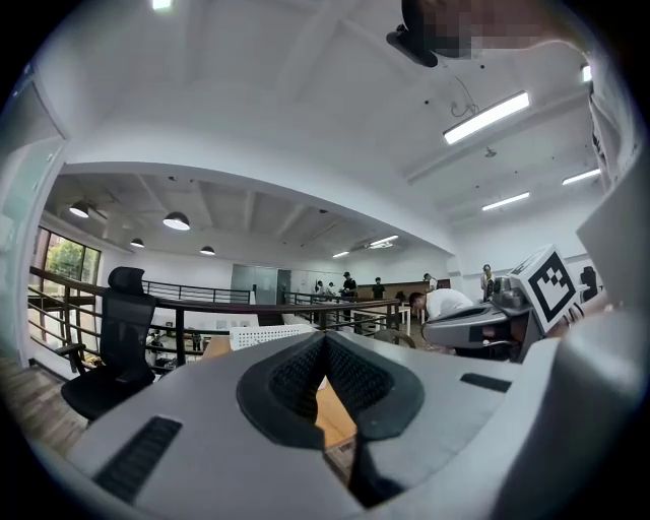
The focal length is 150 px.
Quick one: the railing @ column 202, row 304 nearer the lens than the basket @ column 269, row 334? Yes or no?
No
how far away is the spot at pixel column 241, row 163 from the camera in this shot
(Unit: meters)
I'd estimate 1.268 meters.
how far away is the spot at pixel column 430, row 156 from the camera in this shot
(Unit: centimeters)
It's about 239.4 centimeters away.
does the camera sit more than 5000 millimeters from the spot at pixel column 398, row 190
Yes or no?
No
